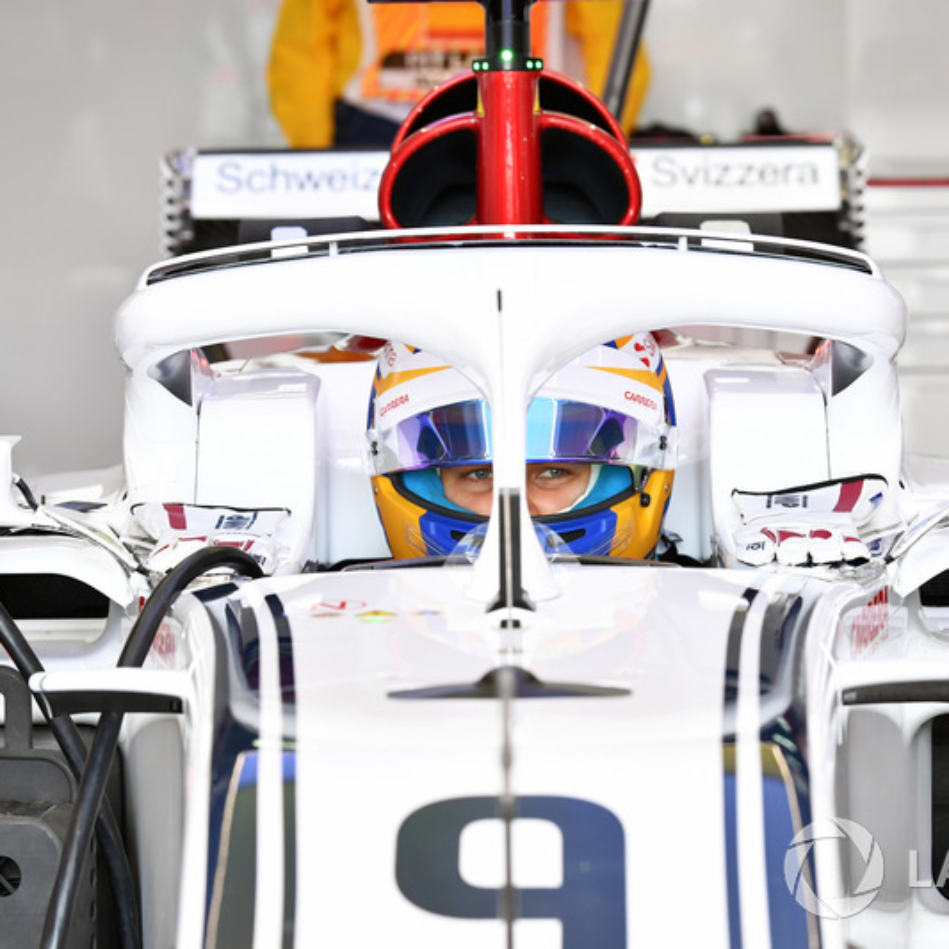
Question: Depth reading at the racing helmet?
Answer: 2.07m

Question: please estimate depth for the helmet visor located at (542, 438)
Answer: 2.07m

